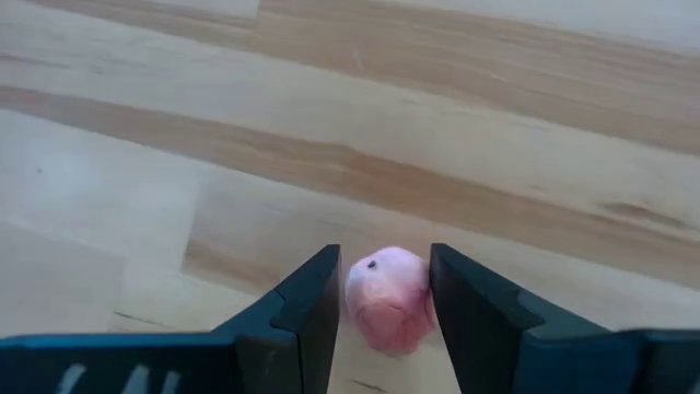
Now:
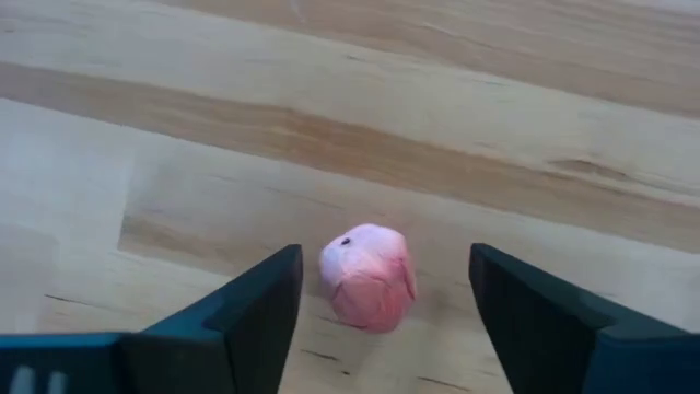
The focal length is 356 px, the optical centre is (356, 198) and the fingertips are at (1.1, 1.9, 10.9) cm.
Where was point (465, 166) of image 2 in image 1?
[512, 207]
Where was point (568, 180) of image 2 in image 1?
[619, 224]
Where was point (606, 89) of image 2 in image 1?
[659, 136]
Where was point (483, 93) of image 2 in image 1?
[533, 137]
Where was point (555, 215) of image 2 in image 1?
[605, 258]
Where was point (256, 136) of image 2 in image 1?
[312, 171]
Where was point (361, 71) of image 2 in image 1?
[415, 114]
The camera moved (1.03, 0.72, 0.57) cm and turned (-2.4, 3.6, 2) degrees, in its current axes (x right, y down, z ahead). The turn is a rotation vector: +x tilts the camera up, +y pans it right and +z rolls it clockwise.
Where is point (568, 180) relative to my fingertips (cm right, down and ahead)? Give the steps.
In image 1: (619, 224)
Lens distortion: small
Corrected for the turn = (619, 224) rotated by (2.4, -3.6, -2) degrees = (586, 200)
Shift in y = 200 - 180 = 20 px
Pixels from centre = 200 - 198 = 2 px
Depth = (focal length * move down - pixels from centre * move ahead) / shift = (356 * 0.72 - 2 * 0.57) / 20 = (256.32 - 1.14) / 20 = 255.18 / 20 = 12.8 cm
Right of the camera = (x - centre x) * depth / focal length = (568 - 356) * 12.8 / 356 = 7.6 cm
Down from the camera = (y - centre y) * depth / focal length = (180 - 198) * 12.8 / 356 = -0.6 cm
From the fingertips = (right, down, depth) - fingertips = (7.6, -0.6, 12.8) - (1.1, 1.9, 10.9) = (6.5, -2.5, 1.9) cm
Between the fingers? no
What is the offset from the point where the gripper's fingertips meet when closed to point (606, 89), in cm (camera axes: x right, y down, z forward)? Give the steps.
In image 1: (659, 136)
Lens distortion: small
Corrected for the turn = (659, 136) rotated by (2.4, -3.6, -2) degrees = (622, 114)
Shift in y = 114 - 89 = 25 px
Pixels from centre = 114 - 198 = -84 px
Depth = (focal length * move down - pixels from centre * move ahead) / shift = (356 * 0.72 - (-84) * 0.57) / 25 = (256.32 - (-47.88)) / 25 = 304.2 / 25 = 12.2 cm
Right of the camera = (x - centre x) * depth / focal length = (606 - 356) * 12.2 / 356 = 8.6 cm
Down from the camera = (y - centre y) * depth / focal length = (89 - 198) * 12.2 / 356 = -3.7 cm
From the fingertips = (right, down, depth) - fingertips = (8.6, -3.7, 12.2) - (1.1, 1.9, 10.9) = (7.5, -5.6, 1.3) cm
Between the fingers? no
